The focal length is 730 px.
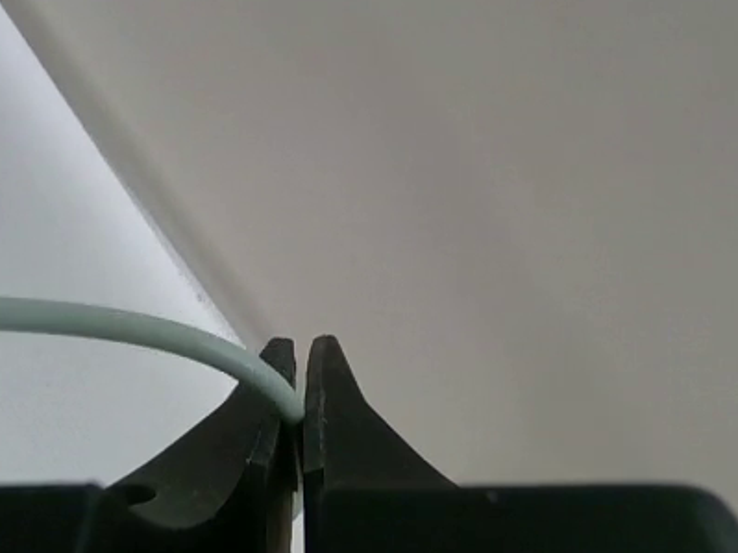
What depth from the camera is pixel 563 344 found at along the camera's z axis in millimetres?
544

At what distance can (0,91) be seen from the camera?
1.882 ft

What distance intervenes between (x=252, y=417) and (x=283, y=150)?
478 mm

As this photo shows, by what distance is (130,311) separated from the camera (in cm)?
60.2

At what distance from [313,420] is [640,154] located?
0.398 m

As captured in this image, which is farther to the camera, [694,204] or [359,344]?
[359,344]

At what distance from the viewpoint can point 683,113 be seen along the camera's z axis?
1.388 feet

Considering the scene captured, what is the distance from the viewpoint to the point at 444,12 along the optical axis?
1.474ft

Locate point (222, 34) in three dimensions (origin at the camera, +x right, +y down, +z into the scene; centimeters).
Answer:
(-10.8, -17.8, 52.9)

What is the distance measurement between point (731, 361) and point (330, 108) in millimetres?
322

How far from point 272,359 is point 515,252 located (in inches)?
16.04

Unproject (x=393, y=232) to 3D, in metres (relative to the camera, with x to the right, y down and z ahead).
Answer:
(0.018, -0.034, 0.557)

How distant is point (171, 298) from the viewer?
637 millimetres

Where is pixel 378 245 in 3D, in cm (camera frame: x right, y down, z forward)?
(0.7, -2.5, 57.0)

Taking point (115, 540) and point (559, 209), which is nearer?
point (115, 540)

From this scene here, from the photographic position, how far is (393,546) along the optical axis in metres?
0.032

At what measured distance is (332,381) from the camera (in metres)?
0.114

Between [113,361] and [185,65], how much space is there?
24.2 centimetres

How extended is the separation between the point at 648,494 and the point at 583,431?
0.577m

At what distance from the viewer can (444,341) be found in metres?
0.593

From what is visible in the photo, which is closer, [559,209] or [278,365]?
[278,365]

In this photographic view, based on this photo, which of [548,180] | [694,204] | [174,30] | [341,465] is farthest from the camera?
[174,30]

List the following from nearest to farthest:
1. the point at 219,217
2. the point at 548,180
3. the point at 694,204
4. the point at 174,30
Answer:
1. the point at 694,204
2. the point at 548,180
3. the point at 174,30
4. the point at 219,217
